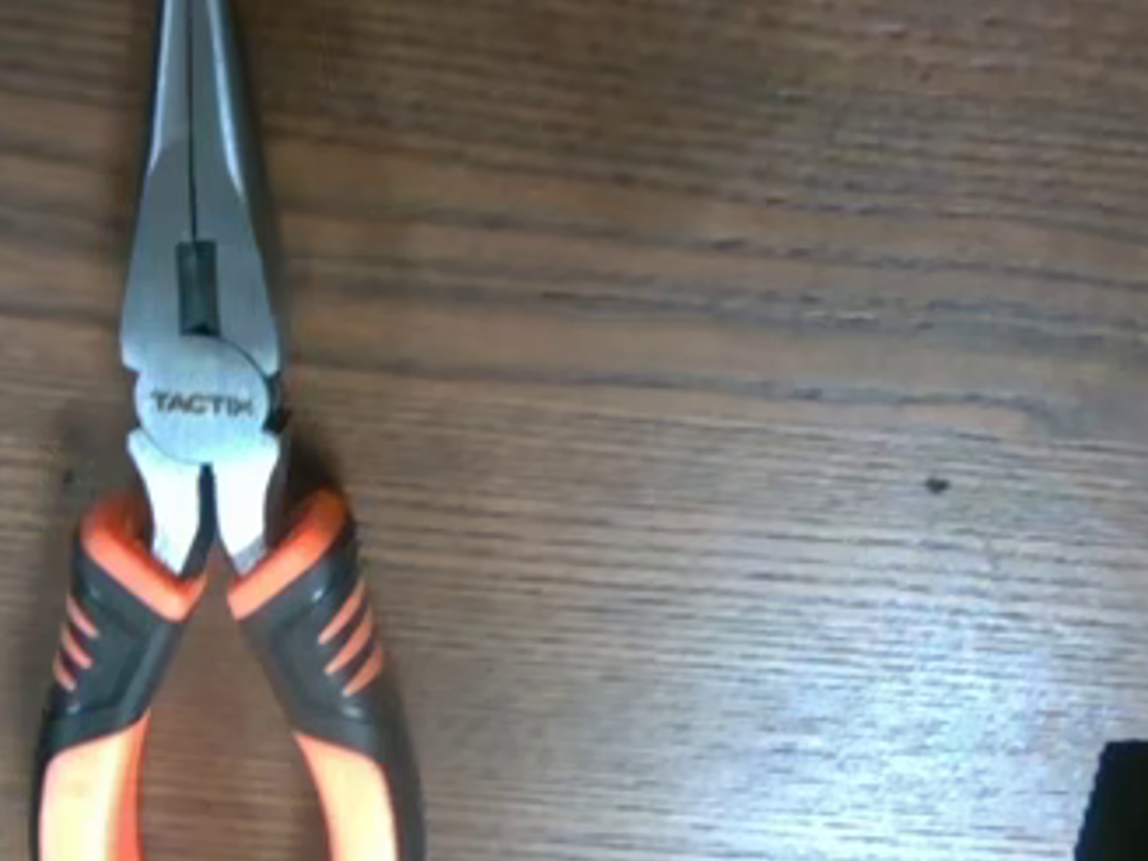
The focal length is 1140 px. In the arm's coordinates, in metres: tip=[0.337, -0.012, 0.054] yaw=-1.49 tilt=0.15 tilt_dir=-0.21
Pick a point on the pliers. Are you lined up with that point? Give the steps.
Pliers: pixel (204, 313)
Going straight down, the gripper lands at: (514, 503)
Offset right in the picture ≈ -0.037 m
Offset up in the picture ≈ 0.031 m
Picture right, in the arm's axes = (cos(yaw), sin(yaw)) = (cos(-1.49), sin(-1.49)) = (0.081, -0.997)
Picture up, in the arm's axes = (-sin(yaw), cos(yaw)) = (0.997, 0.081)
Move = offset right * picture right + offset up * picture up = -0.037 * (0.081, -0.997) + 0.031 * (0.997, 0.081) = (0.028, 0.039) m
Target = tip + move = (0.337, -0.012) + (0.028, 0.039) = (0.365, 0.027) m
Length of the move = sqrt(0.028^2 + 0.039^2) = 0.048 m
Lined up (within 0.02 m)? 0.048 >= 0.02, so no
